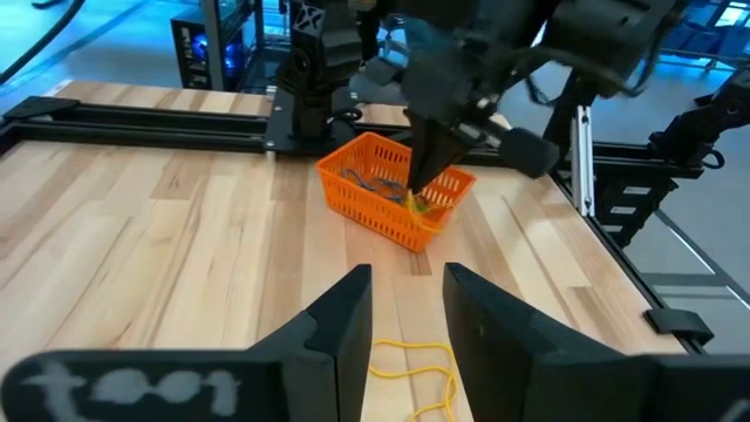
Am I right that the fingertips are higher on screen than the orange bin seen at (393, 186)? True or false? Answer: False.
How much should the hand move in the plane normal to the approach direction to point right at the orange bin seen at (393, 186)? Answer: It's 0.008 meters right and 0.077 meters down in the gripper's frame.
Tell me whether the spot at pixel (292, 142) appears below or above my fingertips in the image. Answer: The spot at pixel (292, 142) appears above the fingertips in the image.
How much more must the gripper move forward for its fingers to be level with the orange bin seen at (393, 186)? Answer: 0.373 meters ahead.
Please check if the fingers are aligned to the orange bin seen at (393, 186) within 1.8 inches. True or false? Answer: false
